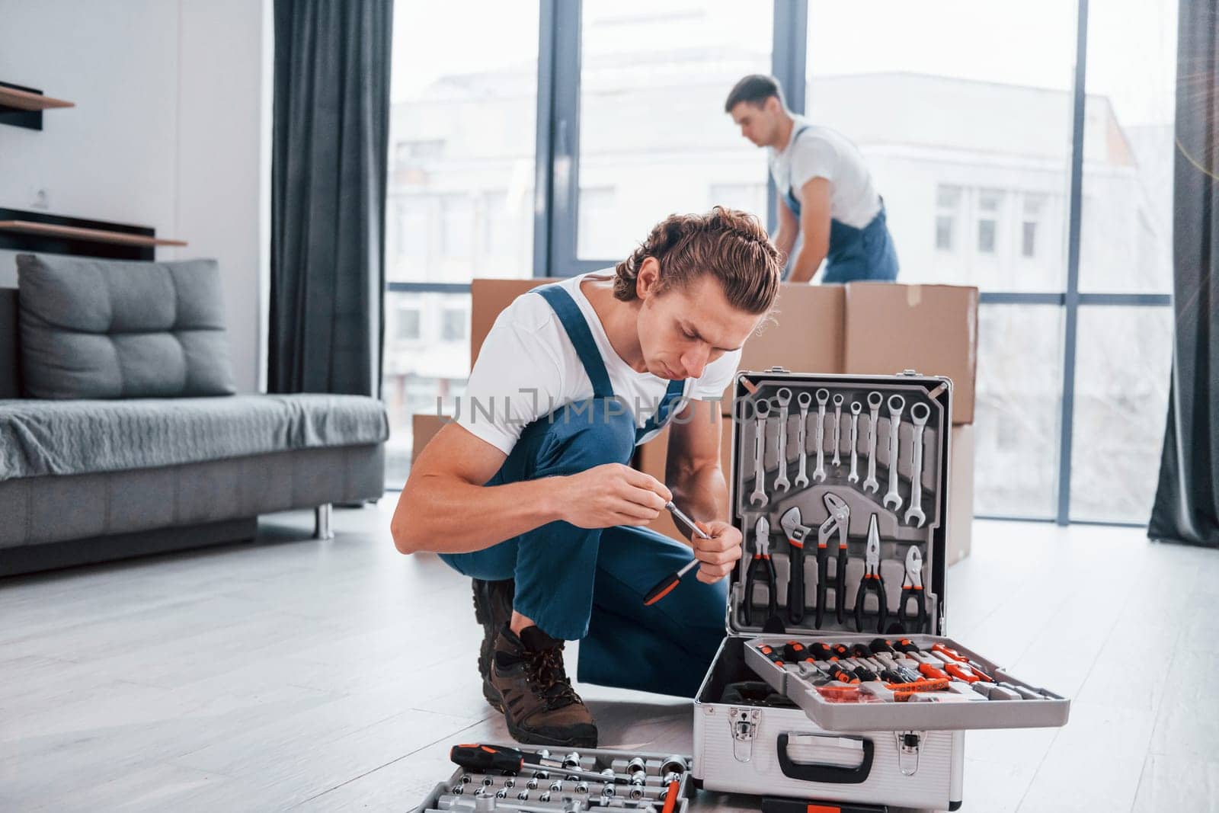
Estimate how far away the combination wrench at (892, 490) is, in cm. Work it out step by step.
Edges: (894, 394), (892, 512)
Actual span across the view: about 17.9 cm
Span in the image = sqrt((894 - 892)^2 + (512 - 394)^2) = 118 px
Focal length: about 1040 px
Distance from the camera = focal length * actual span / span in the image = 1040 * 17.9 / 118 = 157.8 cm
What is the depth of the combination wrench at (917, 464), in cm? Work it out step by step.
Edges: (920, 402), (914, 526)
Actual span across the view: about 18.5 cm
Span in the image = sqrt((920 - 914)^2 + (526 - 402)^2) = 124 px
Distance from the camera = focal length * actual span / span in the image = 1040 * 18.5 / 124 = 155.2 cm
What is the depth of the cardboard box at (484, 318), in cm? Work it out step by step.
Edges: (551, 279), (469, 366)
Actual span across the view: about 34.2 cm
Span in the image = sqrt((551 - 469)^2 + (366 - 279)^2) = 120 px
Distance from the camera = focal length * actual span / span in the image = 1040 * 34.2 / 120 = 296.4 cm
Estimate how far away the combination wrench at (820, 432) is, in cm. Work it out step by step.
Edges: (822, 388), (819, 483)
Actual span across the view: about 14.6 cm
Span in the image = sqrt((822 - 819)^2 + (483 - 388)^2) = 95 px
Distance from the camera = focal length * actual span / span in the image = 1040 * 14.6 / 95 = 159.8 cm
